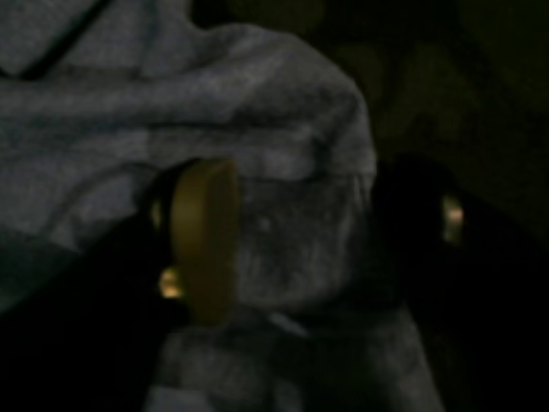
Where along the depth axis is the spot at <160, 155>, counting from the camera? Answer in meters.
0.11
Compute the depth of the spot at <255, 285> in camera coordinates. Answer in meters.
0.10
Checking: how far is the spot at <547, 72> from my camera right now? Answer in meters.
0.10
